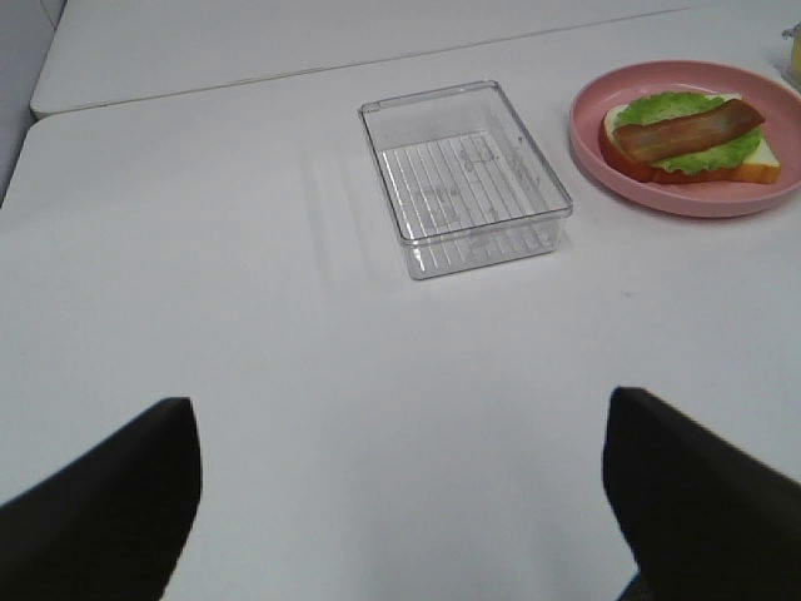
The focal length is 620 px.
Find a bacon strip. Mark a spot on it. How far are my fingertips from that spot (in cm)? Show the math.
Where the fingertips would meet: at (398, 435), depth ≈ 12.1 cm
Bacon strip: at (696, 132), depth ≈ 53.4 cm
Forward = object depth - fingertip depth = 53.4 - 12.1 = 41.3 cm
Right of the fingertips ≈ 25.6 cm
Down from the fingertips ≈ -15.3 cm
Straight-line distance = √(forward² + right² + down²) = √(41.3² + 25.6² + (-15.3)²) = 50.9 cm
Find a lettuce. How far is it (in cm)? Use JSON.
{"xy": [668, 105], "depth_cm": 57.0}
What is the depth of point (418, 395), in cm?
41.3
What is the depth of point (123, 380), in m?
0.436
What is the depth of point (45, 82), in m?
0.726
